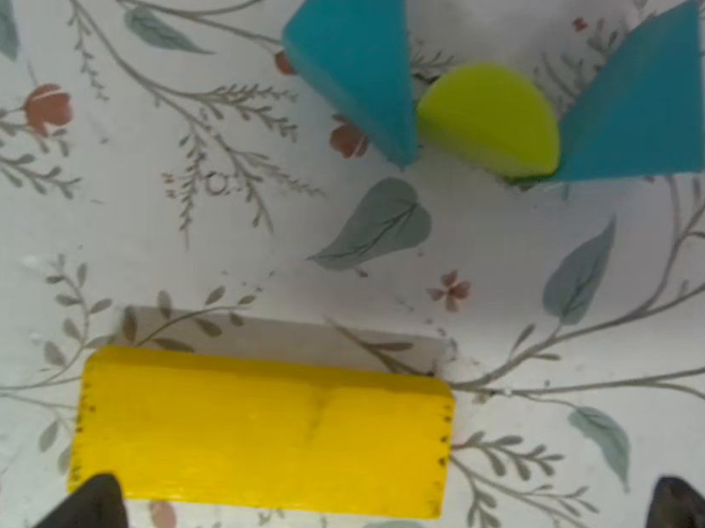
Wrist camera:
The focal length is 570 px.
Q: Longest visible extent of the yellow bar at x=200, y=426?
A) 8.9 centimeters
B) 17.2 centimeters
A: A
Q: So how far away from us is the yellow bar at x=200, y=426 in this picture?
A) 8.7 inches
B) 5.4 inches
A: B
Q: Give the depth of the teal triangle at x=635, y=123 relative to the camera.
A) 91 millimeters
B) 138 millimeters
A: B
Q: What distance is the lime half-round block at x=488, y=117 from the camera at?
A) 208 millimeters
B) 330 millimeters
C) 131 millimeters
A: C
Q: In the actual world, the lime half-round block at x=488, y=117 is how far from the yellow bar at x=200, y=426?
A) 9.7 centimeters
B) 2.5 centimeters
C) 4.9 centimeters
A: A
